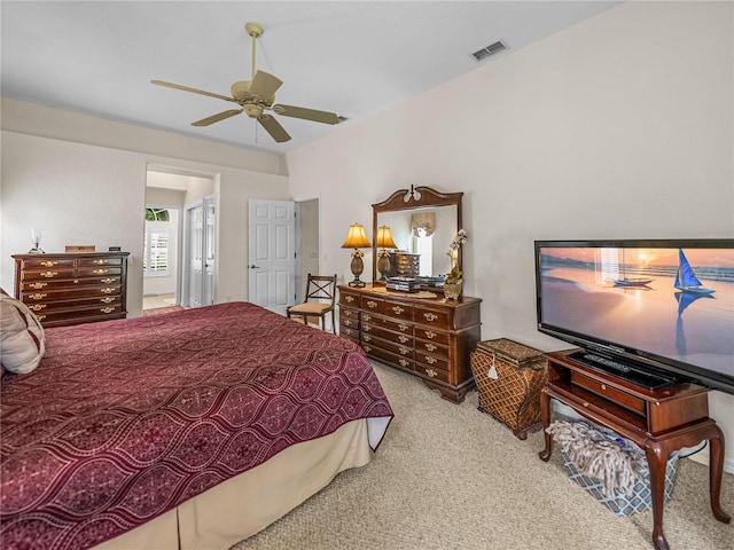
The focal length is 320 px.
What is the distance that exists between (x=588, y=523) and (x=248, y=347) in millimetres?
1954

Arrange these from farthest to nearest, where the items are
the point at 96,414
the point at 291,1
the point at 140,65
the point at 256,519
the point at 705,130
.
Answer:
the point at 140,65 > the point at 291,1 > the point at 705,130 > the point at 256,519 > the point at 96,414

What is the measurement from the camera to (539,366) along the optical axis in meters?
2.32

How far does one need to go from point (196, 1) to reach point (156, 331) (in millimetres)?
2350

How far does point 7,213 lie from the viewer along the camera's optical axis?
3662mm

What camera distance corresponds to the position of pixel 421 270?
3.45 metres

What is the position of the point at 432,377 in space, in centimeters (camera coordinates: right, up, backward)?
(59, -92, -285)

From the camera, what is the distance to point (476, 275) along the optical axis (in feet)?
10.3

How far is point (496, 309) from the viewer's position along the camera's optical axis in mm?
2998

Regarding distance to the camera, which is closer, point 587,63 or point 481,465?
point 481,465

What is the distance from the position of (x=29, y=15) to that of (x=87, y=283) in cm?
251

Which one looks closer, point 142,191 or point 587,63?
point 587,63

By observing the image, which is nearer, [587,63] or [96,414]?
[96,414]

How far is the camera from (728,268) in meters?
1.43

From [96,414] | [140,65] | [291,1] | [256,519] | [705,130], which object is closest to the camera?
[96,414]

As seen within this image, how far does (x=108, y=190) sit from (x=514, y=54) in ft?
16.5

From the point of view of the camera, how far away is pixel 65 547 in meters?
0.94

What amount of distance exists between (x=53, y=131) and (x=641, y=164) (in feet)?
20.2

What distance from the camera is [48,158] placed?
3.85 meters

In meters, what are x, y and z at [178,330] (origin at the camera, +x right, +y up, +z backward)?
(-1.29, -0.38, -2.19)

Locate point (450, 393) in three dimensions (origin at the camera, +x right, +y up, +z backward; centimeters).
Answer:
(71, -101, -273)

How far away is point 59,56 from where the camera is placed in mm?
2939

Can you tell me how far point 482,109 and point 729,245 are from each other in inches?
88.2
